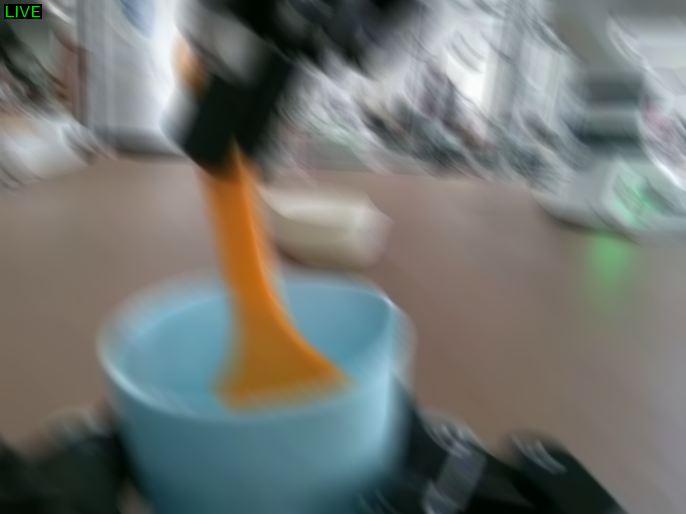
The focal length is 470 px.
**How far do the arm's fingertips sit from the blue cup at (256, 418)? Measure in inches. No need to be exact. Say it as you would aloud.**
three inches

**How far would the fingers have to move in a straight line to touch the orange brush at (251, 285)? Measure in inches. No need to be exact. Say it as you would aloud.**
two inches

